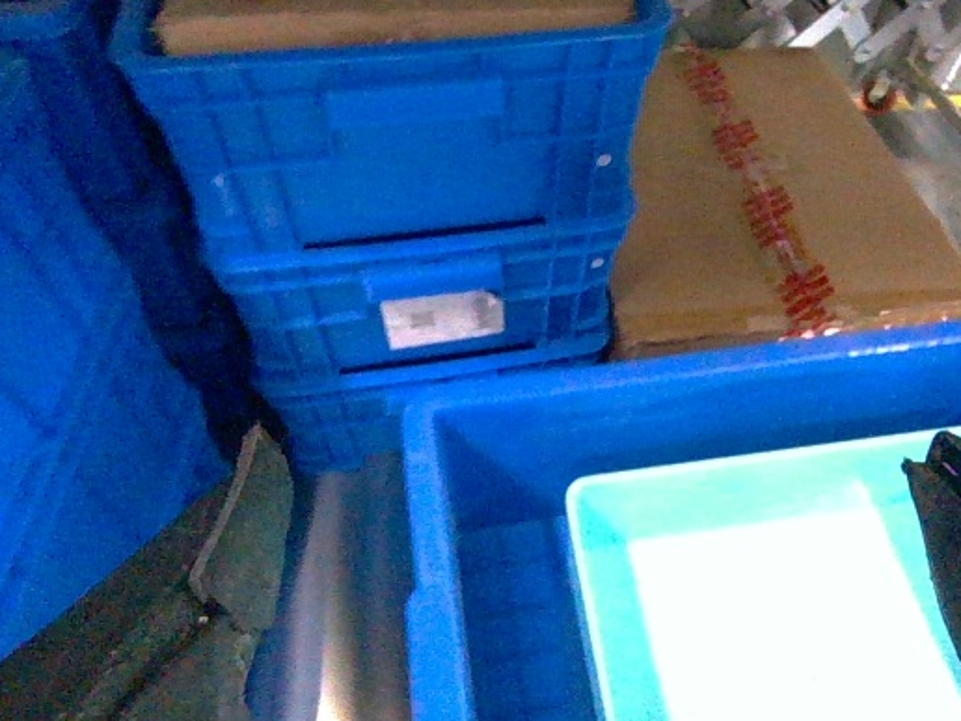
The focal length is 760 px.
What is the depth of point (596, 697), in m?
0.418
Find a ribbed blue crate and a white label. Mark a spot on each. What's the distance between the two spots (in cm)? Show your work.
Ribbed blue crate: pixel (392, 172), depth ≈ 49.8 cm
White label: pixel (440, 323), depth ≈ 60.8 cm
Difference across the image ≈ 10.4 cm
Depth difference = 60.8 − 49.8 = 11.0 cm
Straight-line distance = √(difference across the image² + depth difference²) = √(10.4² + 11.0²) = 15.1 cm
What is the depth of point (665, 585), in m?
0.526
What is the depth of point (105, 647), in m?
0.066
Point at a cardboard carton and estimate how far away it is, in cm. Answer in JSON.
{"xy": [859, 211], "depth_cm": 80.2}
